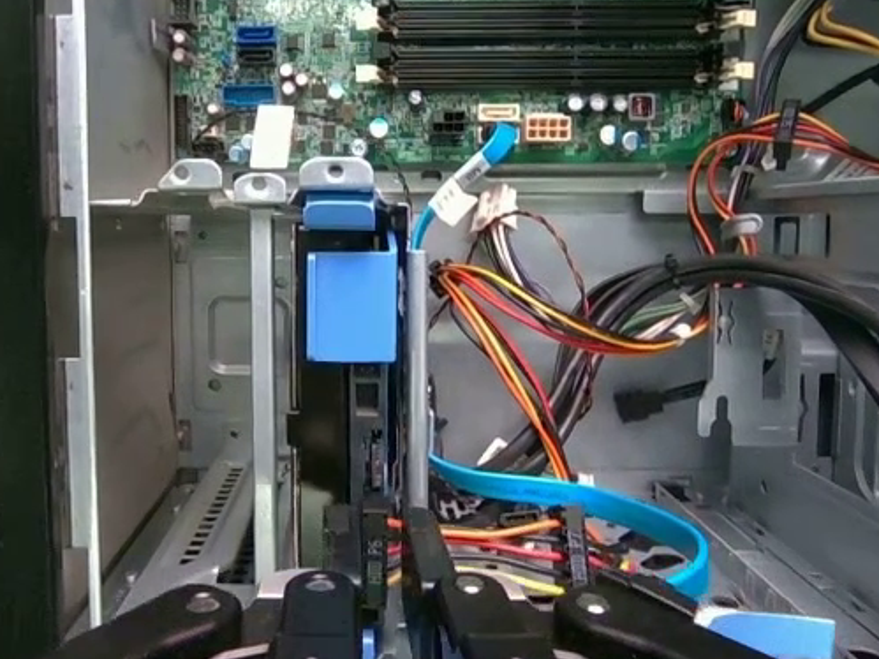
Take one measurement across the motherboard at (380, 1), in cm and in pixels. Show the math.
True size ~ 23.6 cm
Opposite edges: (171, 1), (744, 1)
Apparent size = 744 - 171 = 573 px
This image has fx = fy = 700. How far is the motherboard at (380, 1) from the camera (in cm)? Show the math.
Depth = focal length * true size / apparent size = 700 * 23.6 / 573 = 28.8 cm
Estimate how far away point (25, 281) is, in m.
0.150
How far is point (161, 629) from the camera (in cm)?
9.5
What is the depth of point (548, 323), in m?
0.242
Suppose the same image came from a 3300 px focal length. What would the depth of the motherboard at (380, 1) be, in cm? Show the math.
Depth = focal length * true size / apparent size = 3300 * 23.6 / 573 = 135.9 cm
